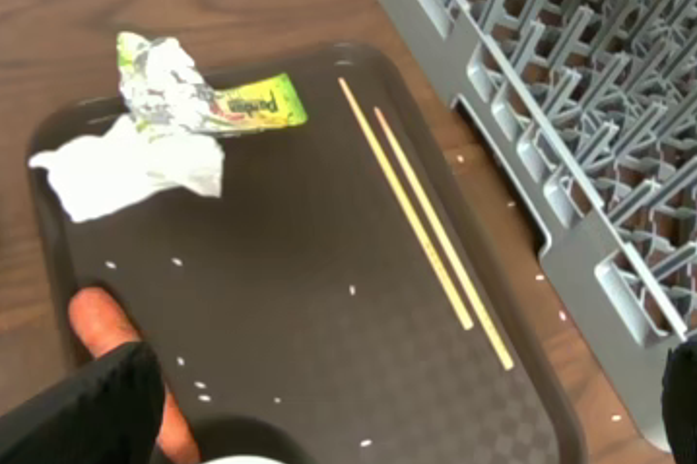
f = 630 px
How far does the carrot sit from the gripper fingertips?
36.9 centimeters
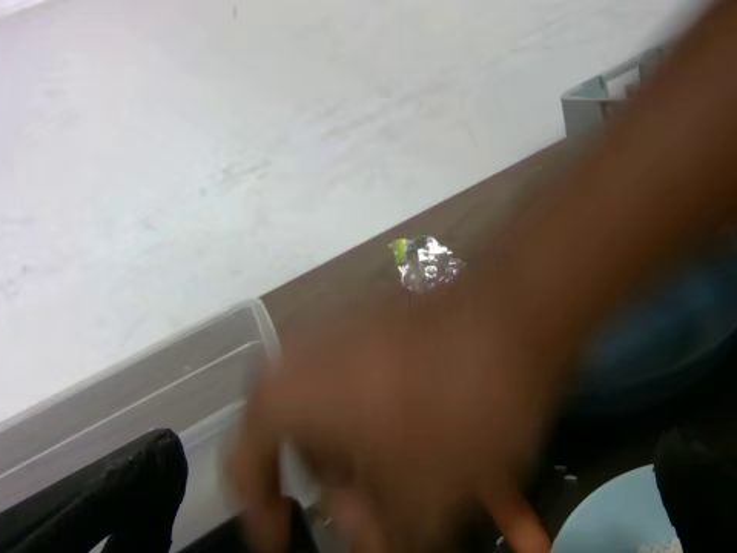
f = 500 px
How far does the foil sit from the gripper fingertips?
37.5 centimeters
